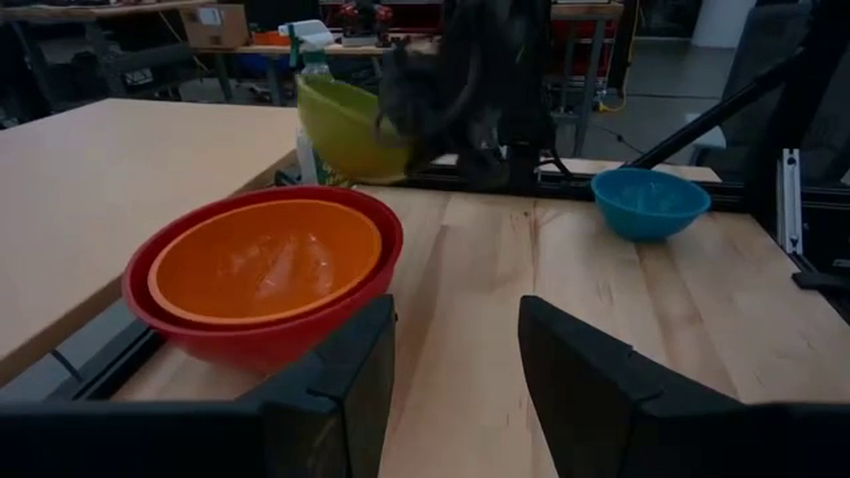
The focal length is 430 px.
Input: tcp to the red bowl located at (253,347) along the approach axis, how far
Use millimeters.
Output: 195 mm
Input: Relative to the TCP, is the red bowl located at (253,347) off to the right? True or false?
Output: false
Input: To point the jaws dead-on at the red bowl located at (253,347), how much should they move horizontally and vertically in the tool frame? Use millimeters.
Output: 150 mm to the left and 138 mm down
